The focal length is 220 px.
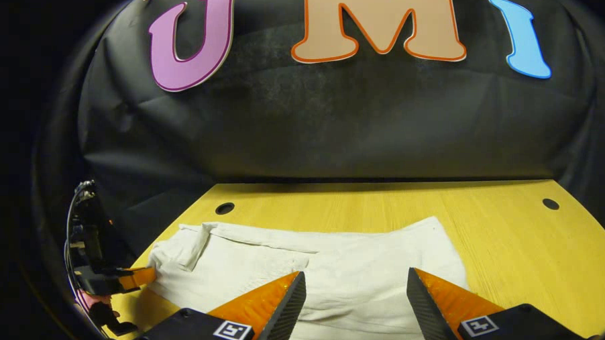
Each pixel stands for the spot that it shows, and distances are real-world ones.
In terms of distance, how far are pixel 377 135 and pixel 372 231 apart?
244mm

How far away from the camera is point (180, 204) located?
2.201 feet

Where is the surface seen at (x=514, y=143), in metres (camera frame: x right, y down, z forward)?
(0.533, -0.097, 0.348)

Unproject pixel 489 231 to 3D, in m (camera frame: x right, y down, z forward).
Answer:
(0.376, 0.140, 0.299)

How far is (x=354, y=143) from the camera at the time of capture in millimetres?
493

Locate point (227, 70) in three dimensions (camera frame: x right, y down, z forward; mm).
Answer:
(-184, -254, 425)

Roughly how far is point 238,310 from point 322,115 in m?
0.445

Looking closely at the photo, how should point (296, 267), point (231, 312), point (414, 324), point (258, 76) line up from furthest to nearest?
point (258, 76) > point (296, 267) > point (414, 324) > point (231, 312)

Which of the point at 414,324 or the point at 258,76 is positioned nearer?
the point at 414,324

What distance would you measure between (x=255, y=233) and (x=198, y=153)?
341 mm

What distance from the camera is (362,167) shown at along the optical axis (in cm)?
52.5

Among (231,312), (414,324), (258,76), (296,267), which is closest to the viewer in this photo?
(231,312)

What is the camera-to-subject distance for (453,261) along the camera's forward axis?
226 millimetres

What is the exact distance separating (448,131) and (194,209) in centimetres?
75.5

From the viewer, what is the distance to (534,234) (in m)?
0.227

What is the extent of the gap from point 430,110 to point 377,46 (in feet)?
0.654

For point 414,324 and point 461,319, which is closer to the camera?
point 461,319

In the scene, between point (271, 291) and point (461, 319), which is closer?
point (461, 319)

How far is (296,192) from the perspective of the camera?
61.5 cm

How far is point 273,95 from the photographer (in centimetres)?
45.5

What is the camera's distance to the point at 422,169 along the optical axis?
484mm

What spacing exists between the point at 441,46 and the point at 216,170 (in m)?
0.697

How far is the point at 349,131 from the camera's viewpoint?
18.84 inches
